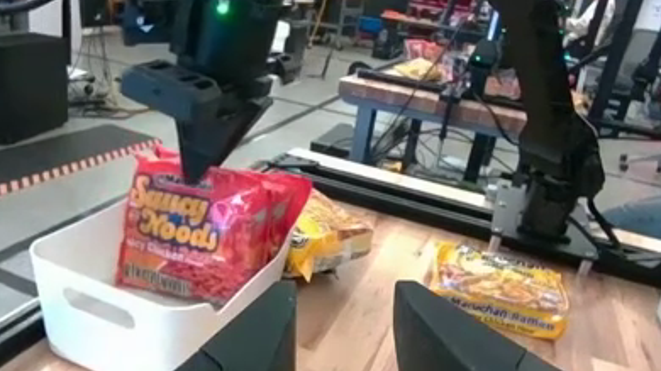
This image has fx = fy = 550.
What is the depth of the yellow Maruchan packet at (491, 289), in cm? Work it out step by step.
Physical size ≈ 13.2 cm
Edge pixels: (429, 271), (567, 311)
Size in pixels = √((567 − 429)² + (311 − 271)²) = 144 px
Distance = focal length × physical size ÷ size in pixels = 550 × 13.2 ÷ 144 = 50.4 cm
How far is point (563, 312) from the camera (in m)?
0.511
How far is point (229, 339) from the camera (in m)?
0.077
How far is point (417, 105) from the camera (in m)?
1.772
